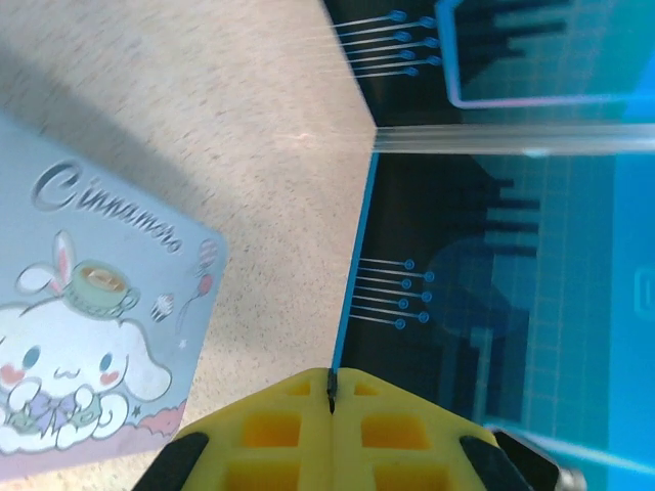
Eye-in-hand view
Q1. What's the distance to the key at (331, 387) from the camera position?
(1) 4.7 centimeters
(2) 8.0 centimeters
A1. 2

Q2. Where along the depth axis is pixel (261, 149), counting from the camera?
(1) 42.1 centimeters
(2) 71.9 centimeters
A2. 1

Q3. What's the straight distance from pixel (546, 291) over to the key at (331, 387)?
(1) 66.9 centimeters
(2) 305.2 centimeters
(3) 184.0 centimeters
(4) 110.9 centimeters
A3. 1

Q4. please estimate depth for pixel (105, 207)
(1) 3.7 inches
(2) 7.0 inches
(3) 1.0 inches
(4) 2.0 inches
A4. 2

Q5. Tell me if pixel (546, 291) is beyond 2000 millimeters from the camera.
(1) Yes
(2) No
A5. 2

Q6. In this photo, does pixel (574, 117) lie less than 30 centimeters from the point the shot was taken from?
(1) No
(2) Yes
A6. 1

